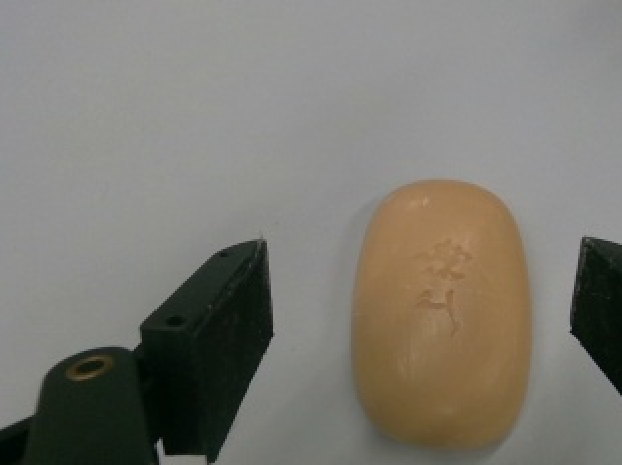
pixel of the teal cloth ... Not in view.
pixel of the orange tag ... Not in view.
